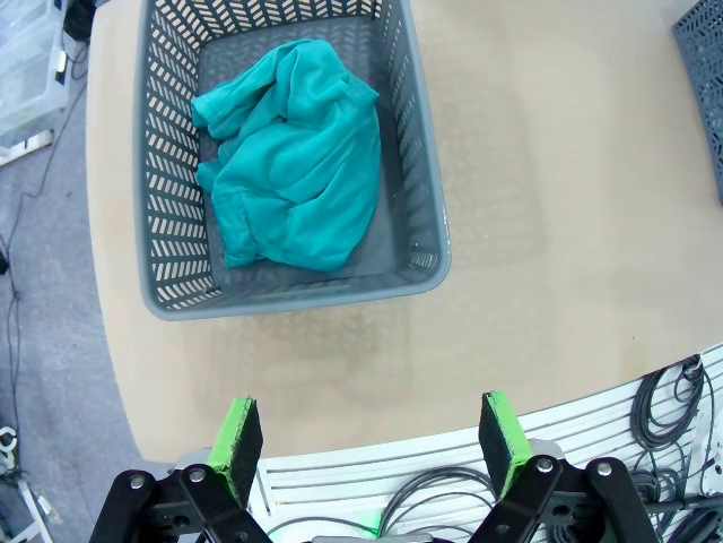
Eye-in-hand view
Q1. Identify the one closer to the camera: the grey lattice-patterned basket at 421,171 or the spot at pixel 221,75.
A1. The grey lattice-patterned basket at 421,171.

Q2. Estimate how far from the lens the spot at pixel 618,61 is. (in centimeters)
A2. It's about 38.9cm away.

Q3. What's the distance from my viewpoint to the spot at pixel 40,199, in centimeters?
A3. 126.0cm from the camera.

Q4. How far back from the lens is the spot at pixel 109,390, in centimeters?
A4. Its depth is about 128.4cm.

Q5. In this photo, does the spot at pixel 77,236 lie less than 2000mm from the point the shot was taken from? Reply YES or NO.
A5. YES

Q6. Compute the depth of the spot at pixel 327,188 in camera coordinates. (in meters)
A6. It's 0.333m away.

